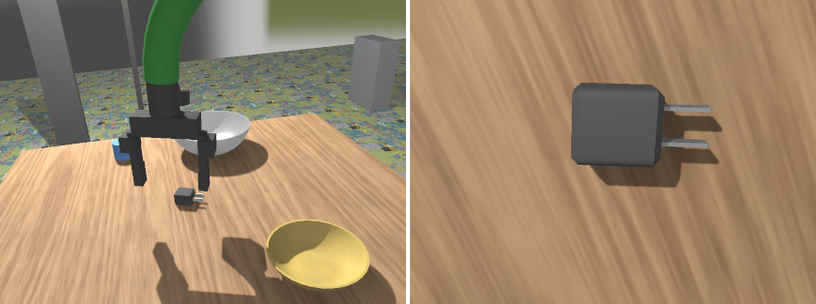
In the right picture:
Give me the range from the camera to the spot at (601,200).
A) 84 millimeters B) 173 millimeters C) 20 millimeters D) 41 millimeters
B
What depth does the camera see the charger at pixel (622,125) at?
A) 144 millimeters B) 266 millimeters
A
What depth would a depth sensor at the camera report for the spot at (456,65)?
A) 246 millimeters B) 157 millimeters
B
I need to know which is nearer the camera, the spot at (416,11) or the spot at (668,200).
A) the spot at (416,11) B) the spot at (668,200)
A
Is the spot at (444,178) out past 300 millimeters from the camera?
A) Yes B) No
B
How far away does the spot at (484,263) sit from the point where this was shot?
A) 178 millimeters B) 83 millimeters
A
From the viewpoint of this shot, is the spot at (561,143) under 210 millimeters away?
A) No B) Yes
B
